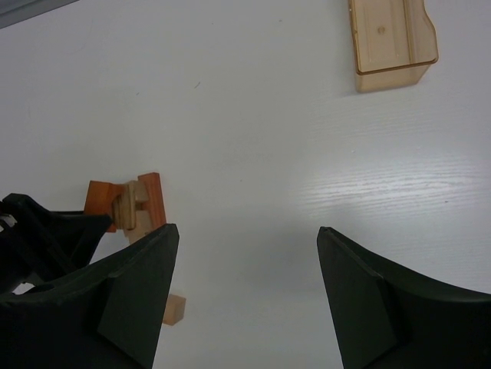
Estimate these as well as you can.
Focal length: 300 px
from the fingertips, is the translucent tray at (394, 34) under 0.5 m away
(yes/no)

Yes

